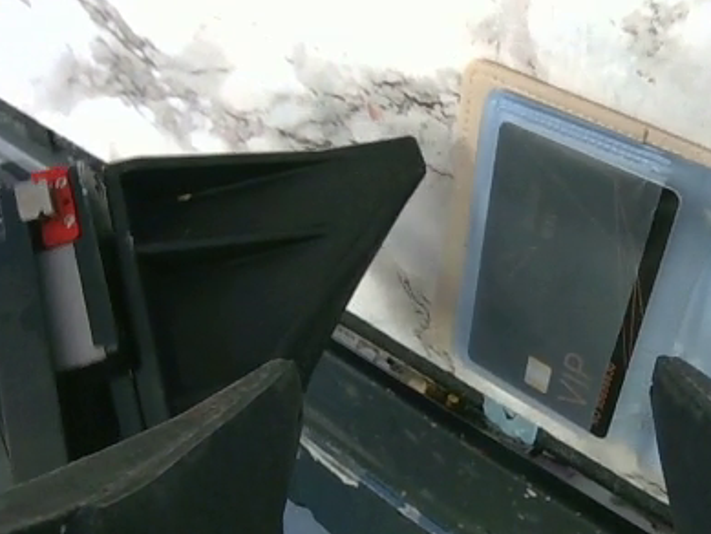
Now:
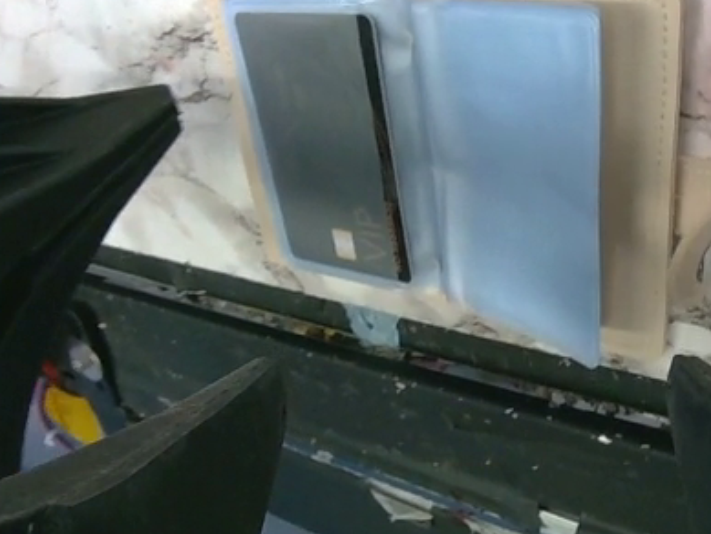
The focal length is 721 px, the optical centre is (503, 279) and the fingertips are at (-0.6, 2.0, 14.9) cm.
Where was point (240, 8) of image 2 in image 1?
[511, 118]
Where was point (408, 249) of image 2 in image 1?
[616, 409]
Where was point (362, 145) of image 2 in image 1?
[608, 300]
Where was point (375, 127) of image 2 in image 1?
[634, 292]
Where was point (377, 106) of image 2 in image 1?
[646, 276]
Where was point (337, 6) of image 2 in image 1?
[639, 166]
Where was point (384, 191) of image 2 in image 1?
[614, 353]
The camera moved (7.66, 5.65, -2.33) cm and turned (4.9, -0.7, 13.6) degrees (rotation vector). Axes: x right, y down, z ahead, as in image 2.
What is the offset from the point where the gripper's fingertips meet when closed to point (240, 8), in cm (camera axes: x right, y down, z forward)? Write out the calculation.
Same point in image 1: (511, 118)
Lens distortion: small
Without the rotation = (511, 118) rotated by (-4.9, 0.7, -13.6) degrees = (489, 183)
Parallax in x = 489 - 240 = 249 px
Pixels from centre = 489 - 503 = -14 px
Depth = (focal length · move right - pixels from centre · move ahead) / parallax = (721 · 7.66 - (-14) · (-2.33)) / 249 = (5522.86 - 32.62) / 249 = 5490.24 / 249 = 22.0 cm
Right of the camera ≈ -8.1 cm
Down from the camera ≈ -8.4 cm
From the fingertips = (right, down, depth) - fingertips = (-8.1, -8.4, 22.0) - (-0.6, 2.0, 14.9) = (-7.5, -10.4, 7.1) cm
Between the fingers? no
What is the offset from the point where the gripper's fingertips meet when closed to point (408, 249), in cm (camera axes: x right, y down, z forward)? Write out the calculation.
Same point in image 1: (616, 409)
Lens distortion: small
Without the rotation = (616, 409) rotated by (-4.9, 0.7, -13.6) degrees = (662, 441)
Parallax in x = 662 - 408 = 254 px
Pixels from centre = 662 - 503 = 159 px
Depth = (focal length · move right - pixels from centre · move ahead) / parallax = (721 · 7.66 - 159 · (-2.33)) / 254 = (5522.86 - (-370.47)) / 254 = 5893.33 / 254 = 23.2 cm
Right of the camera = (x - centre x) · depth / focal length = (408 - 503) · 23.2 / 721 = -3.1 cm
Down from the camera = (y - centre y) · depth / focal length = (249 - 279) · 23.2 / 721 = -1.0 cm
From the fingertips = (right, down, depth) - fingertips = (-3.1, -1.0, 23.2) - (-0.6, 2.0, 14.9) = (-2.5, -3.0, 8.3) cm
Between the fingers? no
